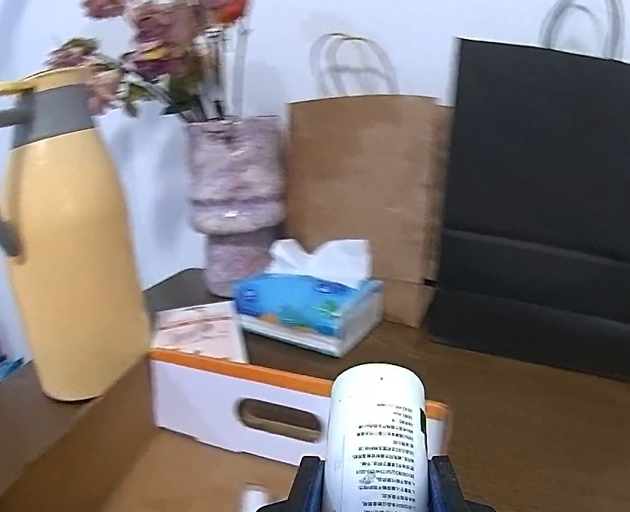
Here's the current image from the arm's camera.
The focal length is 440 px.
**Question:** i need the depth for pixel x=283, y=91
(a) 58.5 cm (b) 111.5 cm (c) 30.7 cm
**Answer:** a

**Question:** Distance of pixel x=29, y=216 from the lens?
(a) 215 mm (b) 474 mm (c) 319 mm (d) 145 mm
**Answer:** c

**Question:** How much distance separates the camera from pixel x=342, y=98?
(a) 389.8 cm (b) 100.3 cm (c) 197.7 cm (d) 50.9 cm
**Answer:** d

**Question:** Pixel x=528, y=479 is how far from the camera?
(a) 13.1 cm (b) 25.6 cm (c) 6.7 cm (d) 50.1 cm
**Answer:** b

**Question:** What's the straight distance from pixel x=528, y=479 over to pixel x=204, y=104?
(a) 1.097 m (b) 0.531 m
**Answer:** b

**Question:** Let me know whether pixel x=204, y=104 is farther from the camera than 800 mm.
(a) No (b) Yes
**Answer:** a

